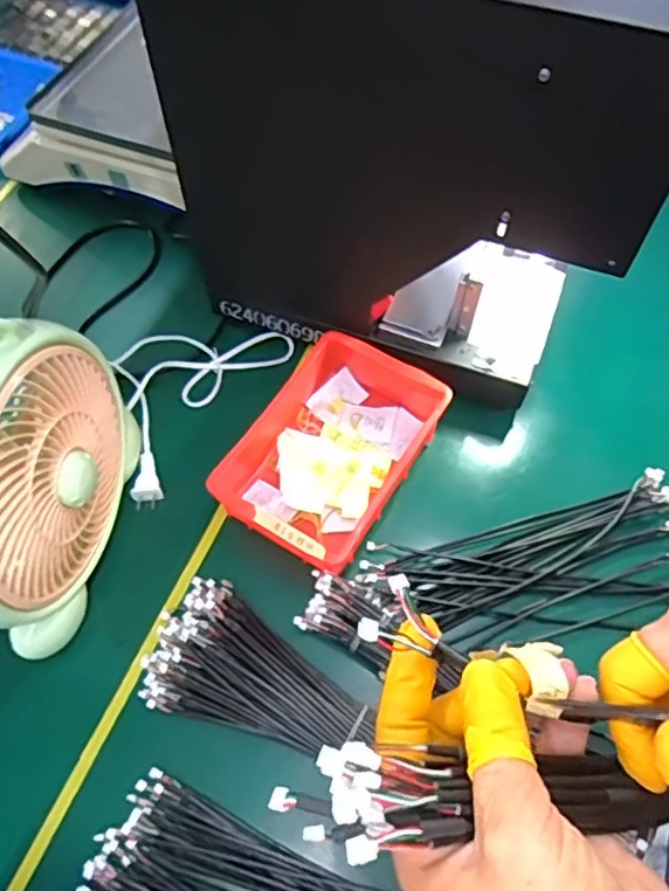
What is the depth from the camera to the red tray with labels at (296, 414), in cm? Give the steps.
Edges: (387, 353), (266, 538)
True size across the view ≈ 19.6 cm
Apparent size = √((387 − 266)² + (538 − 353)²) = 221 px
Focal length ≈ 670 px
Distance = focal length × true size ÷ apparent size = 670 × 19.6 ÷ 221 = 59.4 cm
